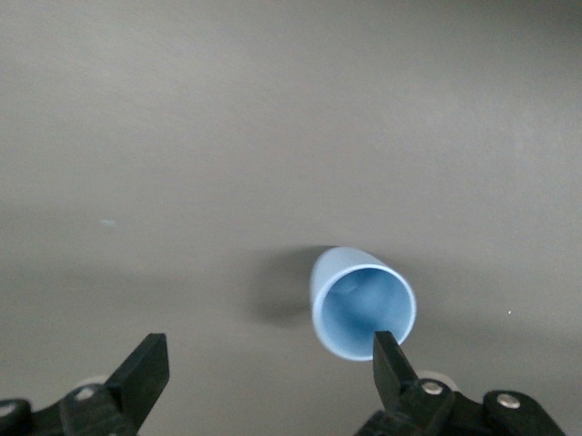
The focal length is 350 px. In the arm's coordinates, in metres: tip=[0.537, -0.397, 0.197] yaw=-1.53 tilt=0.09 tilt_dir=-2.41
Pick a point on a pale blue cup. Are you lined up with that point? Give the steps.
Pale blue cup: at (360, 297)
Spot straight below the gripper: (273, 252)
Error right in the image ≈ 0.084 m
Error up in the image ≈ -0.039 m
Image right, in the arm's axes = (cos(yaw), sin(yaw)) = (cos(-1.53), sin(-1.53)) = (0.041, -0.999)
Image up, in the arm's axes = (-sin(yaw), cos(yaw)) = (0.999, 0.041)
Move = error right * image right + error up * image up = 0.084 * (0.041, -0.999) + (-0.039) * (0.999, 0.041) = (-0.036, -0.086) m
New position = tip + move = (0.537, -0.397) + (-0.036, -0.086) = (0.501, -0.483) m
Distance to move = sqrt((-0.036)^2 + (-0.086)^2) = 0.093 m
Lined up (within 0.02 m)? 0.093 >= 0.02, so no
